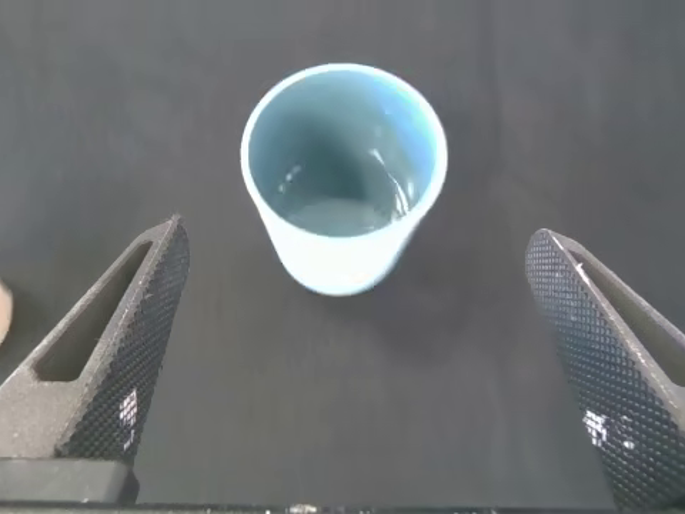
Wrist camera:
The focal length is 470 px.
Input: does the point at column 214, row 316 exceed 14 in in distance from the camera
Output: no
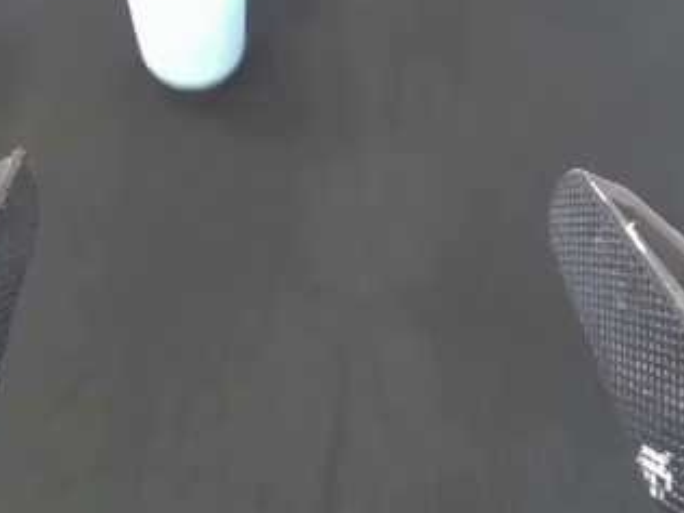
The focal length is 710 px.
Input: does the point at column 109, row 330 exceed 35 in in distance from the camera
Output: no
